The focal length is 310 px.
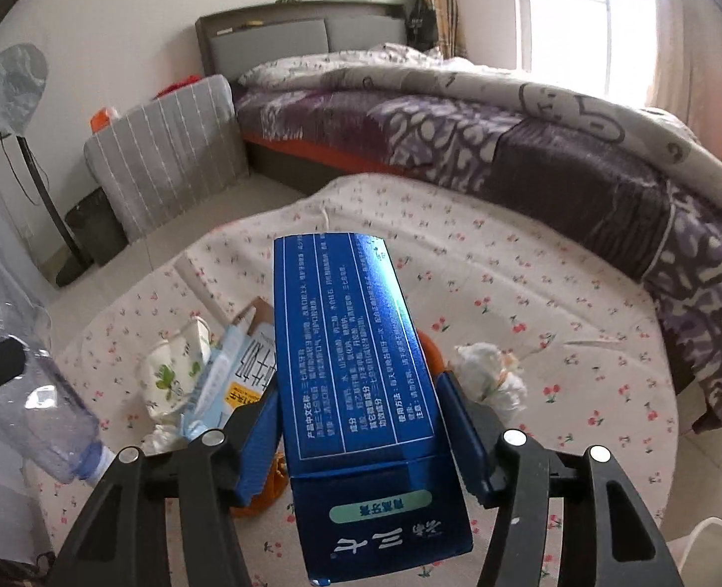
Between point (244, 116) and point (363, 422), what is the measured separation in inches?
51.21

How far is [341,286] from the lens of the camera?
0.129 meters

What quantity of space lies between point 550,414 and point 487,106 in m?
0.562

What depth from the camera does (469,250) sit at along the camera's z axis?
308 millimetres

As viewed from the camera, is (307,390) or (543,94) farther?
(543,94)

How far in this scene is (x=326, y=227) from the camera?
37.3 centimetres

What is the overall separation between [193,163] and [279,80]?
51.7cm

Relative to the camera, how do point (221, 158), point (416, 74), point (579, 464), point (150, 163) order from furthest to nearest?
1. point (221, 158)
2. point (150, 163)
3. point (416, 74)
4. point (579, 464)

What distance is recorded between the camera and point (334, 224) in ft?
1.224

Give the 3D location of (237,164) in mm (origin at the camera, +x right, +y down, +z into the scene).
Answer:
(-552, -580, 1212)

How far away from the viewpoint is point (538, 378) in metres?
0.203

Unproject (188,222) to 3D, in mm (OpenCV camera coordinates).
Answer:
(-687, -286, 1067)

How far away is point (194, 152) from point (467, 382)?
1324mm

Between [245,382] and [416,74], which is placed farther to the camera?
[416,74]

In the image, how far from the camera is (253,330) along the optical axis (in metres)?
0.215

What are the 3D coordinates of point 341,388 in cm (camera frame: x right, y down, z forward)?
(-0.7, 3.2, 10.1)

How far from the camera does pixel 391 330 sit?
0.118 m

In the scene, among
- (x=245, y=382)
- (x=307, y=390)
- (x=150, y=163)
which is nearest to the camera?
(x=307, y=390)

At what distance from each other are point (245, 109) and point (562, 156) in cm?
115.9

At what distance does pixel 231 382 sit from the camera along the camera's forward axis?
19.1 centimetres

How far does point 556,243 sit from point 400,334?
303 mm

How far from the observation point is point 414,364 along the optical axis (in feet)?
0.359

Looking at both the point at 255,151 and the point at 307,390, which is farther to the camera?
the point at 255,151
